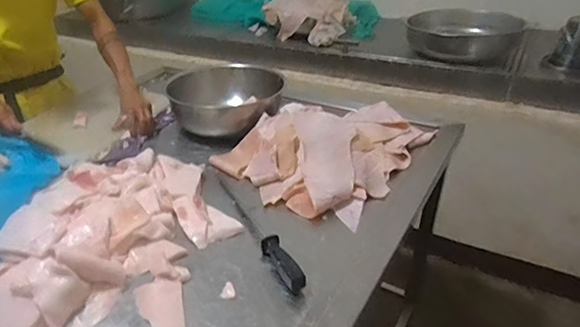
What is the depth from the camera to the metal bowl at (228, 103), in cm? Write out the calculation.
Edge pixels: (164, 90), (283, 90)
Real span across the view ≈ 33.4 cm
Span in pixels = 283 - 164 = 119 px
Focal length ≈ 460 px
Depth = focal length * real span / span in pixels = 460 * 33.4 / 119 = 129.1 cm
